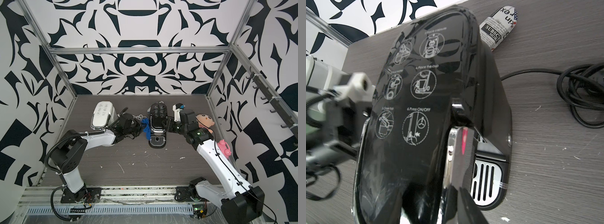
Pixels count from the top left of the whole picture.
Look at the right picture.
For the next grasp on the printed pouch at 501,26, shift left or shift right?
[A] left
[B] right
[B]
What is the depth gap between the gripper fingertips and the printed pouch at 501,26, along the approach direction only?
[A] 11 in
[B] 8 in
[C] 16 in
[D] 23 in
[A]
